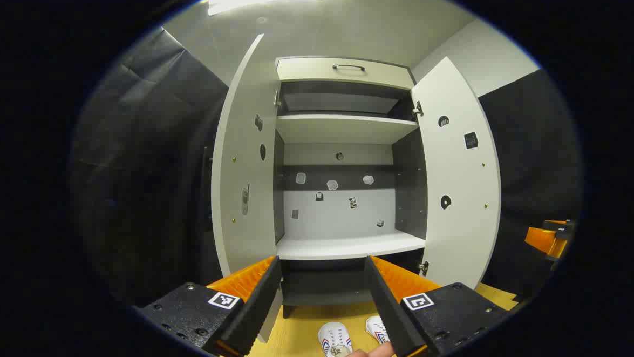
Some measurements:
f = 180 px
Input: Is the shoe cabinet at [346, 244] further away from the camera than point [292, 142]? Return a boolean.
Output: False
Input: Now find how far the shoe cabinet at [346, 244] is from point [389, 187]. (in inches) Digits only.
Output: 13.6
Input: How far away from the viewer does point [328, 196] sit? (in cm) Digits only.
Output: 70.4
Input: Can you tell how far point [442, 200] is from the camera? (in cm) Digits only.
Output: 37.4
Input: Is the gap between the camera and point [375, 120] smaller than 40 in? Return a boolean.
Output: True
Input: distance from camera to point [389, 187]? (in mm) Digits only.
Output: 700
